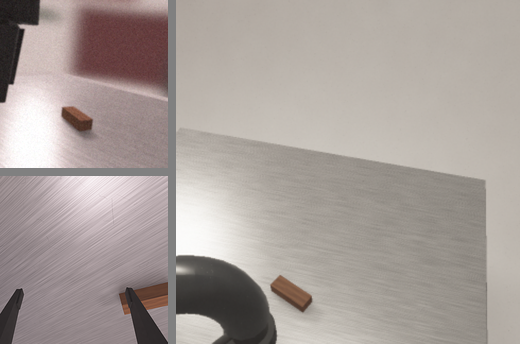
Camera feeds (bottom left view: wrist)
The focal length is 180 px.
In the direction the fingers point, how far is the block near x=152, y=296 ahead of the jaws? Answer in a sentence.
Along the gripper's pointing direction, the block near x=152, y=296 lies ahead of the fingertips by 9.0 cm.
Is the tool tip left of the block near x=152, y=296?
yes
